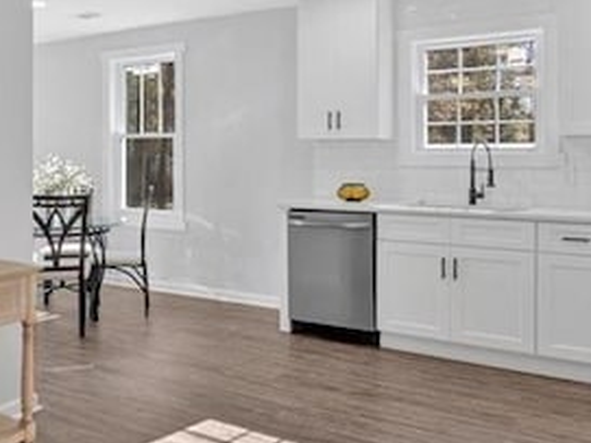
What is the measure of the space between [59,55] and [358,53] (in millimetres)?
3549

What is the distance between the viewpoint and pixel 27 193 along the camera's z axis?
3669 mm

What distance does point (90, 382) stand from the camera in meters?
4.31

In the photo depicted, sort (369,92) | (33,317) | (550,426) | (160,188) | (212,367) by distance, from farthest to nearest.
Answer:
(160,188), (369,92), (212,367), (550,426), (33,317)

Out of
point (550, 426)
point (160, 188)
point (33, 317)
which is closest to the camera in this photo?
point (33, 317)

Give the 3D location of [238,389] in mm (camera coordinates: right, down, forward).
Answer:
(-338, 942, 4358)

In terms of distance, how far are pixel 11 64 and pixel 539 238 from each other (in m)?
3.22

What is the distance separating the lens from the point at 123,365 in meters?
4.70

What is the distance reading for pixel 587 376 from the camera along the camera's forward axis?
15.8 feet

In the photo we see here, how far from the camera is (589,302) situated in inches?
185

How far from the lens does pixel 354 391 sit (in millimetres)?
4426

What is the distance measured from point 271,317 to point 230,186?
1280 mm

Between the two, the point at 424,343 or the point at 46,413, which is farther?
the point at 424,343

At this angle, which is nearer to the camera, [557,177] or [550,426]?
[550,426]

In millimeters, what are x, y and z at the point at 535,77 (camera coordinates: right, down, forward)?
(1613, -1003, 5465)

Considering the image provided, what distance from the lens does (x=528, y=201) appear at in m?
5.53

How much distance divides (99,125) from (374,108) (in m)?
3.07

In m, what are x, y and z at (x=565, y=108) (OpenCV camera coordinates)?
(1.66, -0.72, 5.03)

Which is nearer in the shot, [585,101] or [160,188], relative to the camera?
[585,101]

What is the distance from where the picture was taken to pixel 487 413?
4168mm

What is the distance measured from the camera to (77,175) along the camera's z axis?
21.8 ft

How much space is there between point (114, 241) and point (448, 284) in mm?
3775

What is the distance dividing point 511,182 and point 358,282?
1.28 meters
